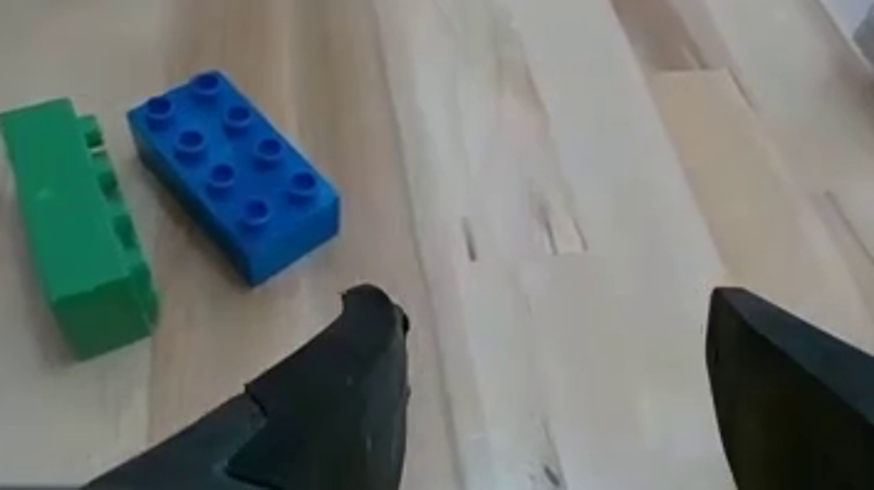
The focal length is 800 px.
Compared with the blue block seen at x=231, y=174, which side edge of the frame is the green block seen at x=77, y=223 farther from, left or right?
right
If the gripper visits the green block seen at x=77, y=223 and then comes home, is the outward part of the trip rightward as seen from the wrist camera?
no
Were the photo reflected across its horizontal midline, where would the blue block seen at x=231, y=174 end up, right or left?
left
